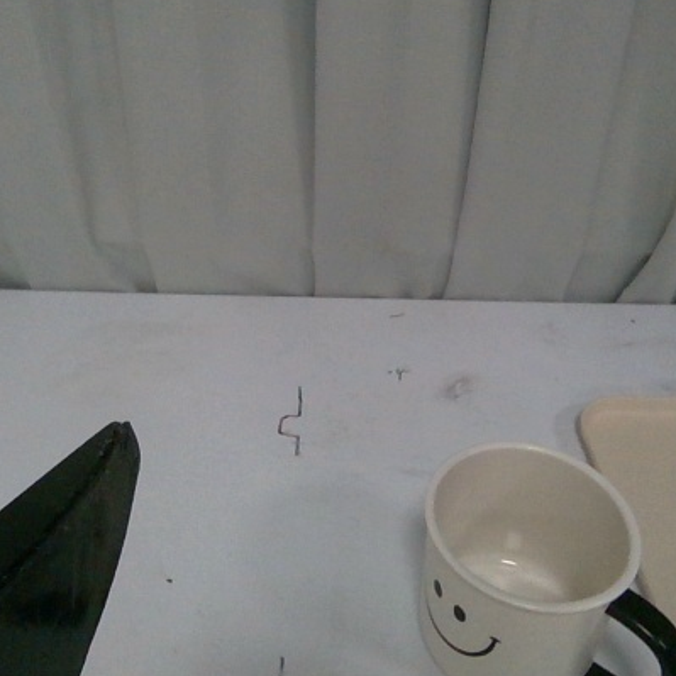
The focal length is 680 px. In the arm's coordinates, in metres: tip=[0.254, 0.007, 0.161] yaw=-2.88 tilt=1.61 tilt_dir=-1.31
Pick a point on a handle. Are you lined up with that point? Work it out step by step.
Handle: at (631, 610)
Where the gripper would land, going straight down: below the picture
Gap right in the picture ≈ 0.119 m
Gap up in the picture ≈ 0.102 m
Picture right, in the arm's axes = (cos(yaw), sin(yaw)) = (cos(-2.88), sin(-2.88)) = (-0.966, -0.259)
Picture up, in the arm's axes = (-sin(yaw), cos(yaw)) = (0.259, -0.966)
Move = gap right * picture right + gap up * picture up = 0.119 * (-0.966, -0.259) + 0.102 * (0.259, -0.966) = (-0.089, -0.129) m
Goal = tip + move = (0.254, 0.007) + (-0.089, -0.129) = (0.165, -0.122) m
Length of the move = sqrt((-0.089)^2 + (-0.129)^2) = 0.157 m
Lined up (within 0.02 m)? 0.157 >= 0.02, so no
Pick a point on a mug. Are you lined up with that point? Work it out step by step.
Mug: at (532, 543)
Where the gripper would land, going straight down: below the picture
Gap right in the picture ≈ 0.108 m
Gap up in the picture ≈ 0.184 m
Picture right, in the arm's axes = (cos(yaw), sin(yaw)) = (cos(-2.88), sin(-2.88)) = (-0.966, -0.259)
Picture up, in the arm's axes = (-sin(yaw), cos(yaw)) = (0.259, -0.966)
Move = gap right * picture right + gap up * picture up = 0.108 * (-0.966, -0.259) + 0.184 * (0.259, -0.966) = (-0.057, -0.206) m
Goal = tip + move = (0.254, 0.007) + (-0.057, -0.206) = (0.197, -0.199) m
Length of the move = sqrt((-0.057)^2 + (-0.206)^2) = 0.214 m
Lined up (within 0.02 m)? 0.214 >= 0.02, so no
